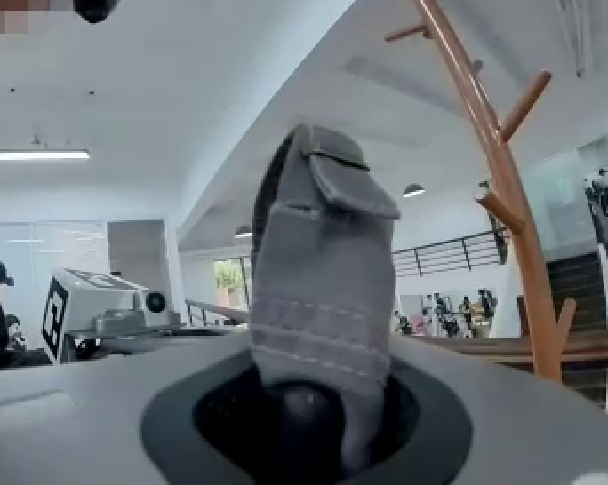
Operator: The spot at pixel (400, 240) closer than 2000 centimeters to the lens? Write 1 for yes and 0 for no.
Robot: 1
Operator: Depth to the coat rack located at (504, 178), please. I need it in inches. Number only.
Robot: 10.4
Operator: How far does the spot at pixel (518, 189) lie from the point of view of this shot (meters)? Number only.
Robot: 0.256
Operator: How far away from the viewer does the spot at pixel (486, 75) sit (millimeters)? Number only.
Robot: 3357
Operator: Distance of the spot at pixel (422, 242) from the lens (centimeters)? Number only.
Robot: 774.0
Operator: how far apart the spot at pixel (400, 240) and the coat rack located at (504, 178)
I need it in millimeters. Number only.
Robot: 8487
